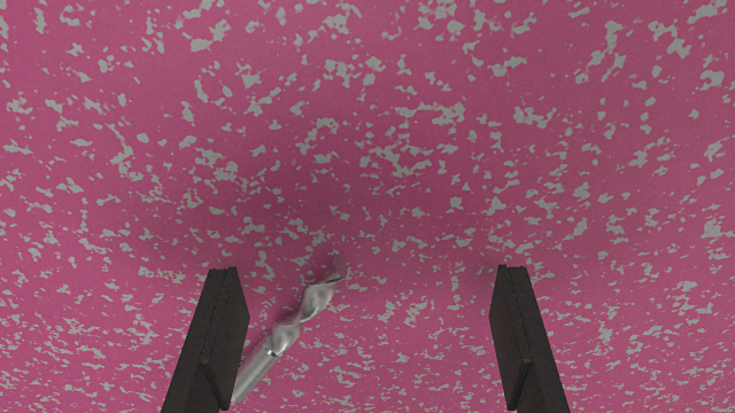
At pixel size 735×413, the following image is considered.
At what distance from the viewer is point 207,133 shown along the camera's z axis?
0.124 m

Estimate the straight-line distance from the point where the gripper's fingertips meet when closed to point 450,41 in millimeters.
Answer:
69

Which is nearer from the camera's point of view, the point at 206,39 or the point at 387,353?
the point at 206,39

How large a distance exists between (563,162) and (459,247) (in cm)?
3.7

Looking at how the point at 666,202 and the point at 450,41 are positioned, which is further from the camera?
the point at 666,202

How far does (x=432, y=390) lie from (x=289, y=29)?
0.146m

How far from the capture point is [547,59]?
0.111 m

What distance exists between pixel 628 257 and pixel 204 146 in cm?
12.3

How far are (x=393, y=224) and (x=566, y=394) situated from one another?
4.39 inches

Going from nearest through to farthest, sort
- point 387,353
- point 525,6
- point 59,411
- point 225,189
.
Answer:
point 525,6 → point 225,189 → point 387,353 → point 59,411

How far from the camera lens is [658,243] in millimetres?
146

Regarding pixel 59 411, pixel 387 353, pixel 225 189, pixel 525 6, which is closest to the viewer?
pixel 525 6

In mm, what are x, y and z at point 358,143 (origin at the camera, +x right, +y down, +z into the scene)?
(-2, -15, 126)

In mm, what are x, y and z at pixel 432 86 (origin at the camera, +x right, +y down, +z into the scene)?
(15, -27, 116)

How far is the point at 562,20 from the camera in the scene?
0.348 feet

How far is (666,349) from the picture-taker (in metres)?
0.178

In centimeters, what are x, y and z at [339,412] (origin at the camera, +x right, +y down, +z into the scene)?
(-1.1, 8.4, 20.7)

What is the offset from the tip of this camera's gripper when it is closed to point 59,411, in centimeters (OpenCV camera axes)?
(-12.5, 6.0, 6.6)

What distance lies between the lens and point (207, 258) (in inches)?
5.95

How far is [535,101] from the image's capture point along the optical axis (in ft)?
0.387

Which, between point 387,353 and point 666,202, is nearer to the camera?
point 666,202

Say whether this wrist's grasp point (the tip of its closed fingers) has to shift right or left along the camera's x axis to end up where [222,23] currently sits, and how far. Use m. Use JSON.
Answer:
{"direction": "left", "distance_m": 0.030}

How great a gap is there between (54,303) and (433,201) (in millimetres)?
126

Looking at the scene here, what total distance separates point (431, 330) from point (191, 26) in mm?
119

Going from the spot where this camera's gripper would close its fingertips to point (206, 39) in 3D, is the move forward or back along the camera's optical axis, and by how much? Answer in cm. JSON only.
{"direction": "back", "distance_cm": 3.2}

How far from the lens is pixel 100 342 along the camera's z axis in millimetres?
178

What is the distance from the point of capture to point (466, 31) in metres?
0.108
